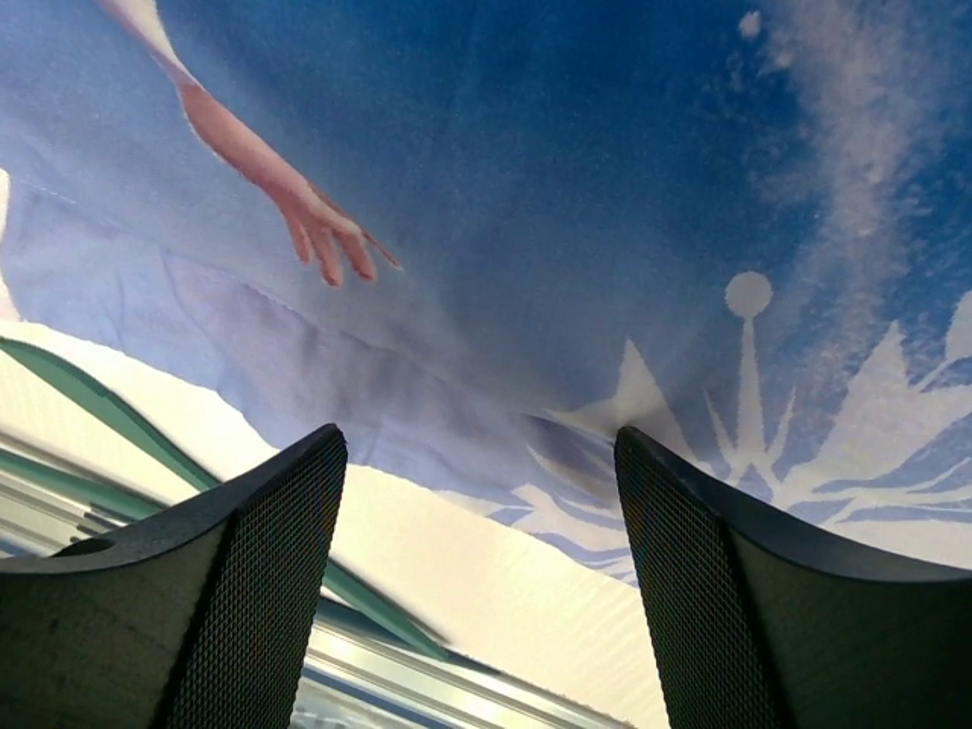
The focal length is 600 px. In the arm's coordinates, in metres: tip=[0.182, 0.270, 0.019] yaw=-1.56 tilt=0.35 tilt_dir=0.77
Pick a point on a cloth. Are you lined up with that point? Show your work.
Cloth: at (679, 220)
Spot straight below the gripper: (482, 424)
Gap right in the image ~ 0.038 m
Gap up in the image ~ 0.060 m
Image right, in the arm's axes = (cos(yaw), sin(yaw)) = (cos(-1.56), sin(-1.56)) = (0.011, -1.000)
Image up, in the arm's axes = (-sin(yaw), cos(yaw)) = (1.000, 0.011)
Move = gap right * image right + gap up * image up = 0.038 * (0.011, -1.000) + 0.060 * (1.000, 0.011) = (0.060, -0.037) m
New position = tip + move = (0.182, 0.270) + (0.060, -0.037) = (0.242, 0.233) m
Length of the move = sqrt(0.060**2 + (-0.037)**2) = 0.070 m
Lined up (within 0.02 m)? 0.070 >= 0.02, so no
